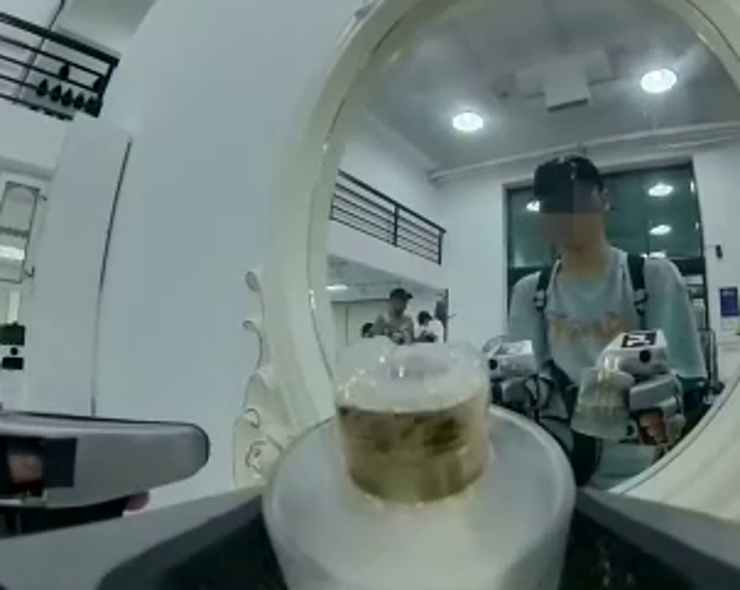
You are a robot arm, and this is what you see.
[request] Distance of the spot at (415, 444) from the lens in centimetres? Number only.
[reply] 6.3
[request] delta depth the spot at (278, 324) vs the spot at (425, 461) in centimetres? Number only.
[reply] 35.6
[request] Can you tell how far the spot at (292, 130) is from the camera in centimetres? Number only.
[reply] 46.3
